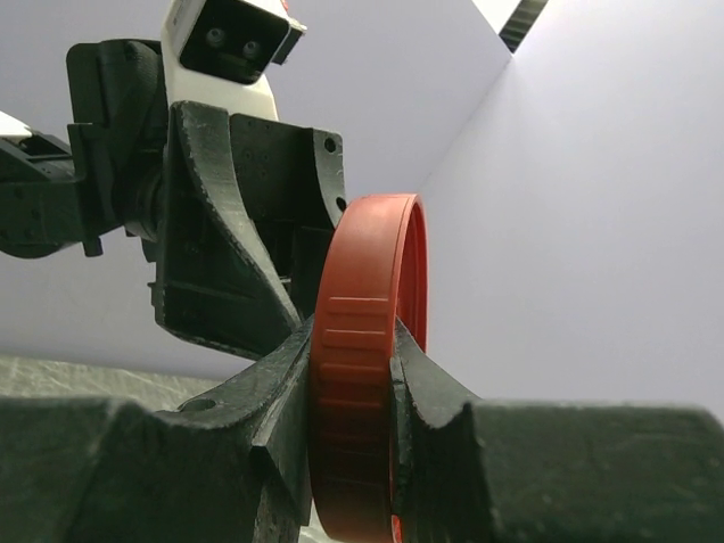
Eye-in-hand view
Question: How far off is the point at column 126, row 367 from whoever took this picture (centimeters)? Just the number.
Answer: 83.2

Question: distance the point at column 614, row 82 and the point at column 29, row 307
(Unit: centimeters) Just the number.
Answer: 99.3

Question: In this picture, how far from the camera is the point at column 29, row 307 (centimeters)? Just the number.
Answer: 68.6

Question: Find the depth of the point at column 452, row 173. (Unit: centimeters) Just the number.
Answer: 92.0

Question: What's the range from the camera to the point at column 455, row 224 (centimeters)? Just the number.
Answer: 87.8

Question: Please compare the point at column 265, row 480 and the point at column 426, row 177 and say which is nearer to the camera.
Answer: point at column 265, row 480

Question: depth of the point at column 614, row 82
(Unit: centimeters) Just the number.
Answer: 71.9

